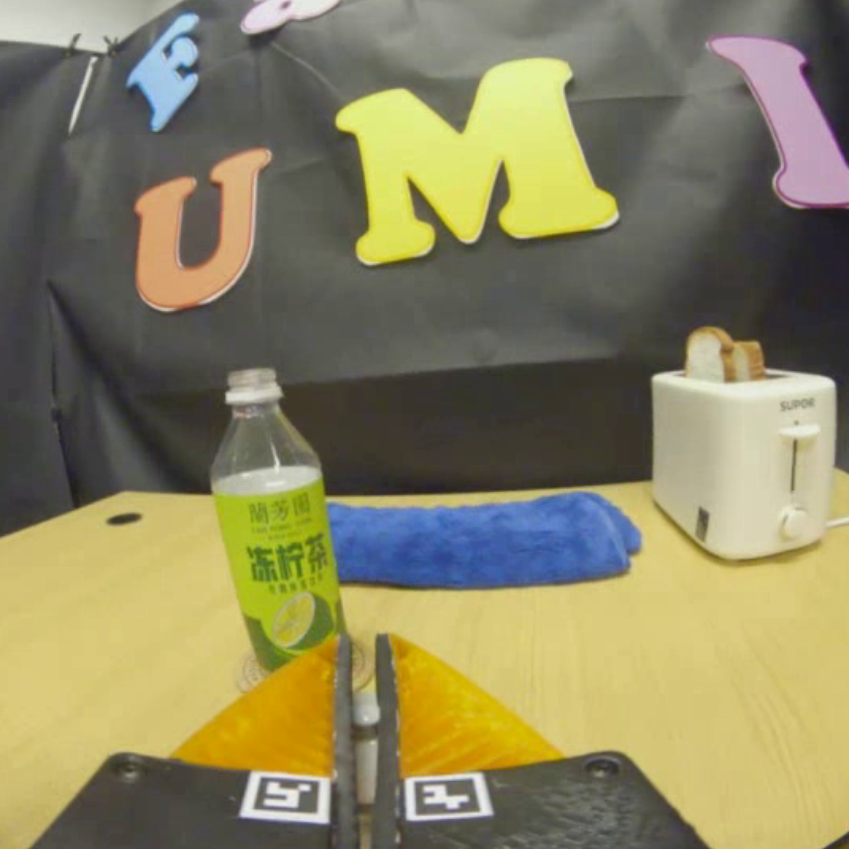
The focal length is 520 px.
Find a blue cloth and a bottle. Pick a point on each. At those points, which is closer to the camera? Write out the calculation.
Blue cloth: at (557, 538), depth ≈ 45.5 cm
Bottle: at (261, 478), depth ≈ 26.2 cm
Depths: 26.2 < 45.5
Answer: bottle
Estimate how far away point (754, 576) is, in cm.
31.0
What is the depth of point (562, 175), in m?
0.532
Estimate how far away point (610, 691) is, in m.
0.239
